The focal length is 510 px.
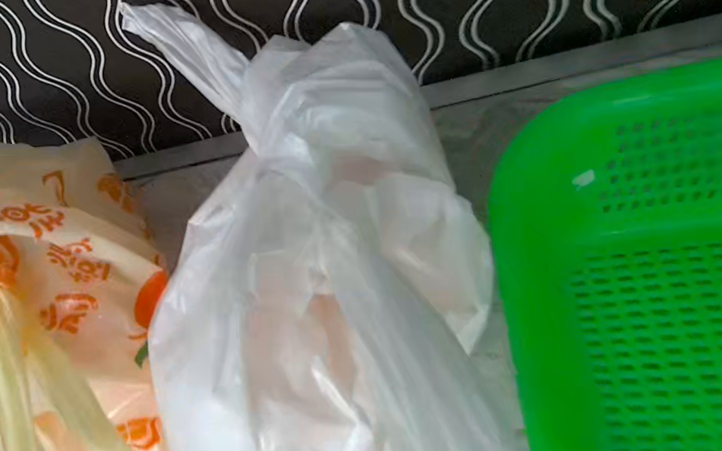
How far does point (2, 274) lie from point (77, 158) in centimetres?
10.5

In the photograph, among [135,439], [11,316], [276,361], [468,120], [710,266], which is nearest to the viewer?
[276,361]

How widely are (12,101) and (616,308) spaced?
0.464 meters

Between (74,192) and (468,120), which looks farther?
(468,120)

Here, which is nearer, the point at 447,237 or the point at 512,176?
the point at 447,237

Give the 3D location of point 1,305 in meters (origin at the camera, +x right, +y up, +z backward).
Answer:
(-0.168, -0.035, -0.211)

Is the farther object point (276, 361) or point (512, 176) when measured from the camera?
point (512, 176)

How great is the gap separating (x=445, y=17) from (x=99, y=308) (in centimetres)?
30.7

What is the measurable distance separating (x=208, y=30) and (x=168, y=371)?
18.8 cm

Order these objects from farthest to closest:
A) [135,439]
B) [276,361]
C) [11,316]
[135,439] > [11,316] > [276,361]

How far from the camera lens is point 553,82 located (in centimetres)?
40.7

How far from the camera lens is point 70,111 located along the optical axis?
0.406 meters

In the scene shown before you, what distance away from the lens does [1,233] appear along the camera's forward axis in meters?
0.211

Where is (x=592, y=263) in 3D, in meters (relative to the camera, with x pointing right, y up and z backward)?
(0.132, -0.021, -0.336)

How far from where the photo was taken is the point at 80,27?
0.341 meters

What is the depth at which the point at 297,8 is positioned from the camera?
36.3 centimetres

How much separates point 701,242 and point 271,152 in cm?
26.2

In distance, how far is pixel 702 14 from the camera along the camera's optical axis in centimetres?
42.7

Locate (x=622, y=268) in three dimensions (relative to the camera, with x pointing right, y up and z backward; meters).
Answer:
(0.147, -0.023, -0.334)

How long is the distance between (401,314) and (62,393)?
0.487ft

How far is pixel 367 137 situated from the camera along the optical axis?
0.731 feet

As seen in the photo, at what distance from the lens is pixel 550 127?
27.9cm

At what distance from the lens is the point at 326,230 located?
0.200 m
